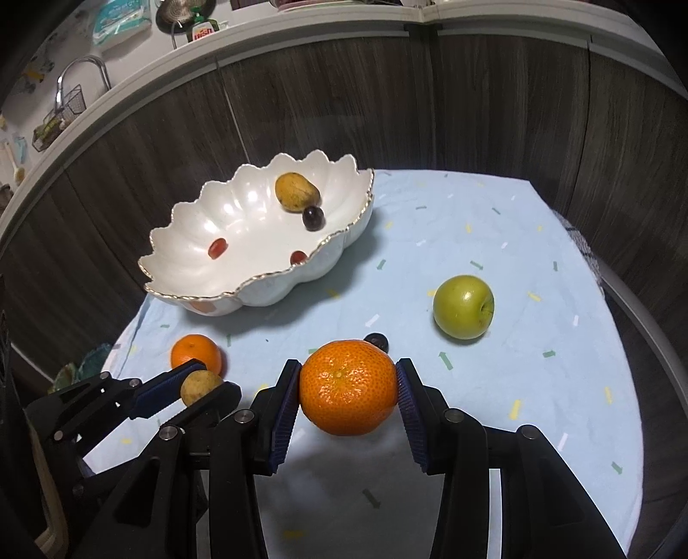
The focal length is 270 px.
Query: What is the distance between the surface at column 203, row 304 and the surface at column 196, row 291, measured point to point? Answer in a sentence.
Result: The estimated distance from the surface at column 196, row 291 to the surface at column 203, row 304 is 9.5 cm.
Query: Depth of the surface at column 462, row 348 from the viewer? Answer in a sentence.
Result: The depth of the surface at column 462, row 348 is 18.8 cm.
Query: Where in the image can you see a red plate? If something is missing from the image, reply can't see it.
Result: can't see it
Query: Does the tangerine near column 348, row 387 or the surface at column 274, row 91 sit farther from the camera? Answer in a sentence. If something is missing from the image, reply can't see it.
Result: Of the tangerine near column 348, row 387 and the surface at column 274, row 91, the one with the larger depth is the surface at column 274, row 91.
